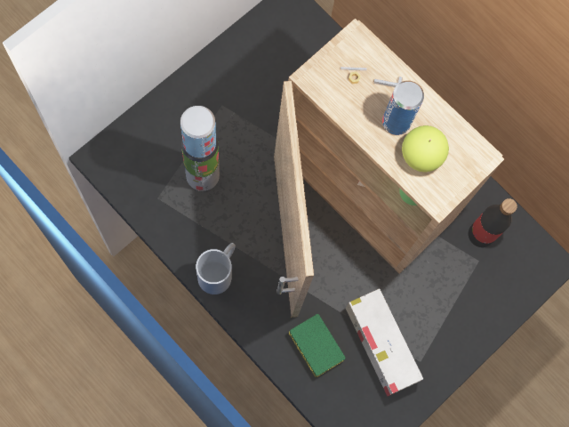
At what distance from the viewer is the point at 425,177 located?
1.78m

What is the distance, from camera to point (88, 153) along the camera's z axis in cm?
221.0

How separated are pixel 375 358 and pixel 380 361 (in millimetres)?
12

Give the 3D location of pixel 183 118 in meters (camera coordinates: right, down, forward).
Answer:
(-0.191, -0.179, 1.880)

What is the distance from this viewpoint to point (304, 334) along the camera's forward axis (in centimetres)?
209.5

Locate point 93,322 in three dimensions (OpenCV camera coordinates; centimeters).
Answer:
(-58.7, 33.5, 305.6)

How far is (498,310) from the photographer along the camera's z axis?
2163 mm

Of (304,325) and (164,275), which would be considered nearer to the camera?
(304,325)

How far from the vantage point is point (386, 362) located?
2.05 meters

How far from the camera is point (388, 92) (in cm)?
182.1

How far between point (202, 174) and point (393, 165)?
46.8cm

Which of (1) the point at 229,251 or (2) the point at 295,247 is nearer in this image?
(2) the point at 295,247

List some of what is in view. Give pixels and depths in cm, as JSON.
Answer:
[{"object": "mug", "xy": [215, 269], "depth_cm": 215.0}, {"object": "box", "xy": [383, 342], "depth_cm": 206.1}]

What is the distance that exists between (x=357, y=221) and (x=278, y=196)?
183 millimetres

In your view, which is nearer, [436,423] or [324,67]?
[324,67]

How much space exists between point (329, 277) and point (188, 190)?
0.36m

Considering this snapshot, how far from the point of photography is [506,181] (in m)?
2.75

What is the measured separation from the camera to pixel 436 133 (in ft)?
5.67
